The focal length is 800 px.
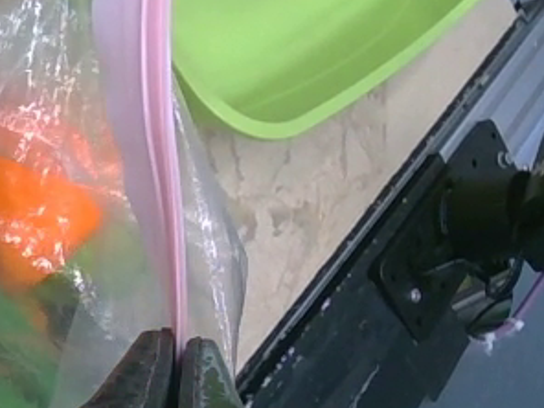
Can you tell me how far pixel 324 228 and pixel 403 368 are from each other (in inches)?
4.56

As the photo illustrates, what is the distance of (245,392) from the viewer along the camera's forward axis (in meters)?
0.468

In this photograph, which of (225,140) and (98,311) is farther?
(225,140)

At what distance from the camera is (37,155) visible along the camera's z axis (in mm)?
153

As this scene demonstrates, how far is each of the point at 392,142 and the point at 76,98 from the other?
458 mm

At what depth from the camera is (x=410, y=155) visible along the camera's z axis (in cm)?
60.4

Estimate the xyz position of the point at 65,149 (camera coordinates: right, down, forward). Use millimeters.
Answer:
(-40, -10, 151)

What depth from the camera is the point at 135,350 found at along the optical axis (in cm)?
12.8

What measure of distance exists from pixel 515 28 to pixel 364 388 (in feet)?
1.272

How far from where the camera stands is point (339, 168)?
54.5 centimetres

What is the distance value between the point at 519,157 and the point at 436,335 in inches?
7.91

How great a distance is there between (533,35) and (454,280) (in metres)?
0.282

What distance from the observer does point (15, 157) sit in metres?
0.154

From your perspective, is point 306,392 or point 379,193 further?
point 379,193

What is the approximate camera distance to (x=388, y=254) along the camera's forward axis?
1.814 feet

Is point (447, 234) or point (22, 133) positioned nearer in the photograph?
point (22, 133)

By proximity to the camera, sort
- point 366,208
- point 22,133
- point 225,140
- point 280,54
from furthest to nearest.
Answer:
point 366,208, point 280,54, point 225,140, point 22,133

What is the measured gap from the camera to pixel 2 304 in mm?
166

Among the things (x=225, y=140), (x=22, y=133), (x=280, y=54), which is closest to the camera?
(x=22, y=133)

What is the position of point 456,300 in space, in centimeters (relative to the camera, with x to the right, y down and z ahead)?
(13.6, 7.2, 60.0)

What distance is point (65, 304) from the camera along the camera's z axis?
15.9cm

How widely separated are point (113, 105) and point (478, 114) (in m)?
0.566

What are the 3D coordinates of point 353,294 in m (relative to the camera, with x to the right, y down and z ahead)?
(0.054, 0.061, 0.535)
